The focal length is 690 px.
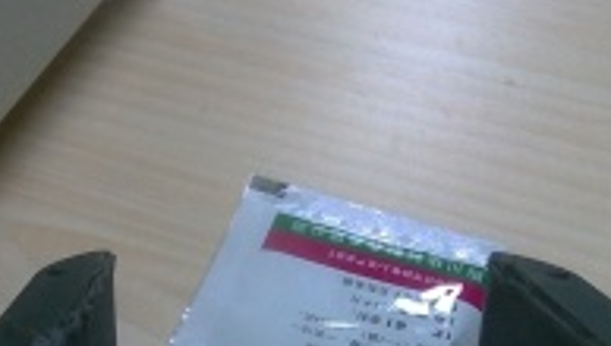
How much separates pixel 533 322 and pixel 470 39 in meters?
0.18

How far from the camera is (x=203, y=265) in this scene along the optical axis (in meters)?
0.18

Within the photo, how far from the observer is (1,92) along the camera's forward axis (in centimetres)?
17.9

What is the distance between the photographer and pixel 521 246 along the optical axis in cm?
18.9

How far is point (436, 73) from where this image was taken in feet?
0.78

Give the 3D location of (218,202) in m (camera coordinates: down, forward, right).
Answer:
(0.009, 0.192, -0.025)

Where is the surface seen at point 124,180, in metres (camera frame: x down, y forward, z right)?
(0.002, 0.196, -0.053)

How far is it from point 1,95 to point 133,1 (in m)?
0.09

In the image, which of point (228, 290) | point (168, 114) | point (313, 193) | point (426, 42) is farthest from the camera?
point (426, 42)

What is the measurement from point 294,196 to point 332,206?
1.1cm

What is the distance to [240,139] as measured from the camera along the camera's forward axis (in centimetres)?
21.1

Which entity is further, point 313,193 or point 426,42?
point 426,42

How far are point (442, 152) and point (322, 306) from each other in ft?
0.23

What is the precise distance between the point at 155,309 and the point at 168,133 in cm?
6.4

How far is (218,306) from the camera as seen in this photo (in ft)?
0.55

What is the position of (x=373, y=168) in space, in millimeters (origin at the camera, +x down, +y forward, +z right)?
(-1, 206, 19)

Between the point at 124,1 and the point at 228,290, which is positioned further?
the point at 124,1

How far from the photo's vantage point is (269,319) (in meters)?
0.17

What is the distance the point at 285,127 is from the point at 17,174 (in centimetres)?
8.2

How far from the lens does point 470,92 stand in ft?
0.77

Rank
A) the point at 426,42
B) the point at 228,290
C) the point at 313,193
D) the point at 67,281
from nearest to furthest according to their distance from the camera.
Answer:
the point at 67,281, the point at 228,290, the point at 313,193, the point at 426,42

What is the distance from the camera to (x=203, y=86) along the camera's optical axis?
0.23 meters
